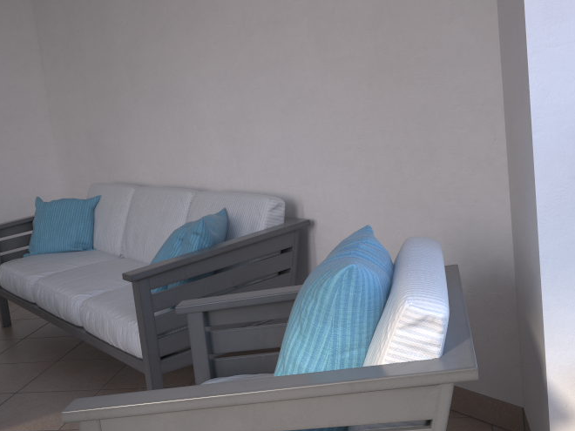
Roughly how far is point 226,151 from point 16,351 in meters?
1.56

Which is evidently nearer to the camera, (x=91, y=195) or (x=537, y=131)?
(x=537, y=131)

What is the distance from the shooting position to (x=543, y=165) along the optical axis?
1.76 meters

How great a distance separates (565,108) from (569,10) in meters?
0.21

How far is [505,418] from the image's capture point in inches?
99.7

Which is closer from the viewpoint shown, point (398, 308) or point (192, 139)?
point (398, 308)

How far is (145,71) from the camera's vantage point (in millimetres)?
4249

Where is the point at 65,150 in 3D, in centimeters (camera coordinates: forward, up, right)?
(553, 47, -159)

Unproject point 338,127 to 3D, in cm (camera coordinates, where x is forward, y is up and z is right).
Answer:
(297, 34, 20)

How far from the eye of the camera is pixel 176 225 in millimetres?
3698

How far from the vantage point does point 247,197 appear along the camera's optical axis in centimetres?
325

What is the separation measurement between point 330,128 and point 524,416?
1269mm

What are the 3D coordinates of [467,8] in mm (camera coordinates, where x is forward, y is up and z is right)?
(2363, 634, 550)

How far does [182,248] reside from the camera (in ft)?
9.90

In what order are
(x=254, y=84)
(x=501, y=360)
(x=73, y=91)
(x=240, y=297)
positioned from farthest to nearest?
(x=73, y=91), (x=254, y=84), (x=501, y=360), (x=240, y=297)

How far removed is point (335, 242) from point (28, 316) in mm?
2472

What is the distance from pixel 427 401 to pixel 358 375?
132mm

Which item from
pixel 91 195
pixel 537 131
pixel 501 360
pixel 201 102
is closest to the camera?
pixel 537 131

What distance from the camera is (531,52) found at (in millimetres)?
1723

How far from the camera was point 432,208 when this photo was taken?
264 cm

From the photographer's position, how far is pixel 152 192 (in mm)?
3992

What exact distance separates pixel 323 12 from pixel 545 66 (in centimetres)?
135

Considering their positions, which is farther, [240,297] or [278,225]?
[278,225]
